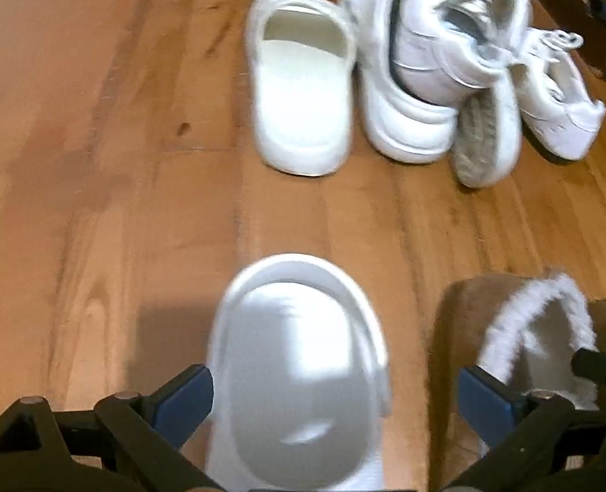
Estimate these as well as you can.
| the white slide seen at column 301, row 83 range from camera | 15 inches. |
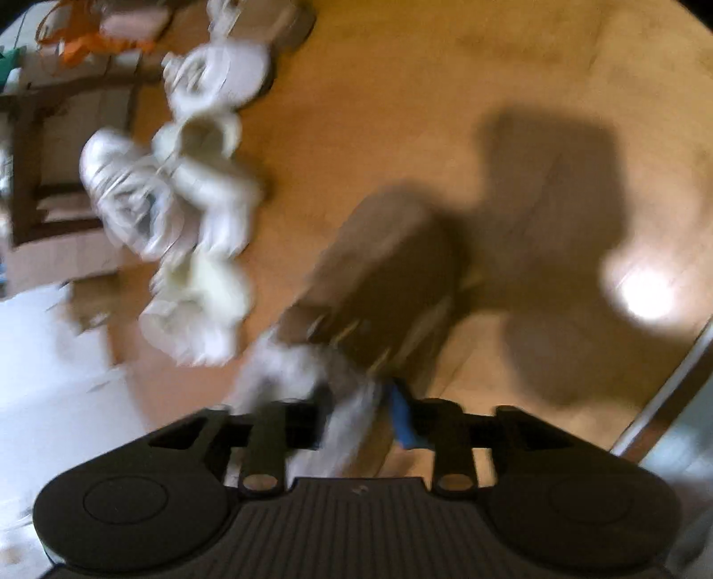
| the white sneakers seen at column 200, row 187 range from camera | 13 inches. |
